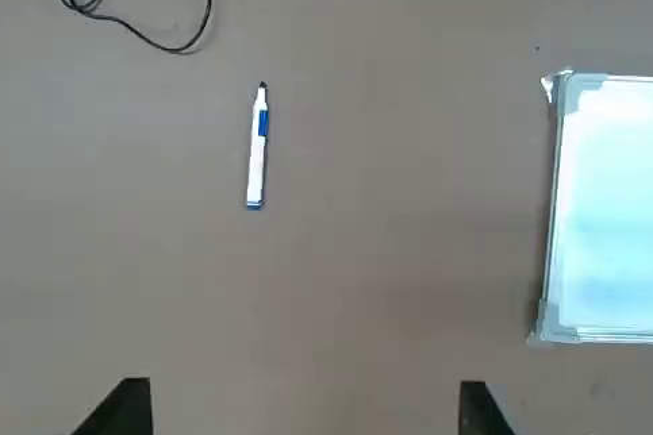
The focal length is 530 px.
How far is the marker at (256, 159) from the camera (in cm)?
57.2
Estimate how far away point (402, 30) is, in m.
0.557
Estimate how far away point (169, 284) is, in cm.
58.8
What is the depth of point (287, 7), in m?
0.554
